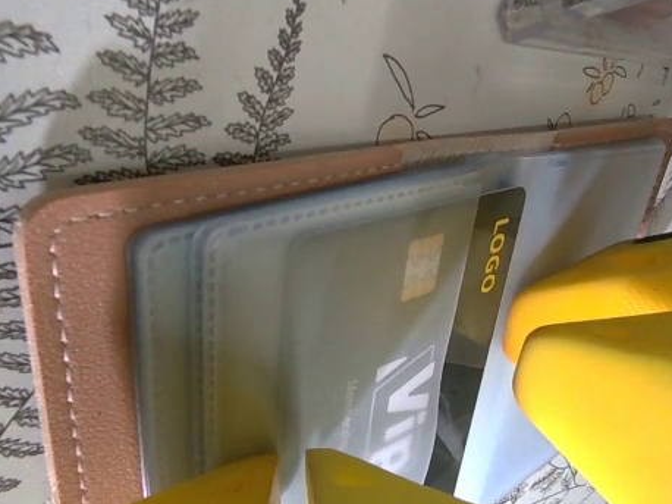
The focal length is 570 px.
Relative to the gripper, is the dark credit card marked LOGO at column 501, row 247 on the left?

no

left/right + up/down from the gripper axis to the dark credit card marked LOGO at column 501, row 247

To center the dark credit card marked LOGO at column 501, row 247 on the tool axis, the gripper moves 4.3 cm right and 2.5 cm up.

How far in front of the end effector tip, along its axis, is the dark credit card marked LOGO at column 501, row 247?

In the gripper's forward direction, the gap from the tips to the dark credit card marked LOGO at column 501, row 247 measures 3.8 cm.

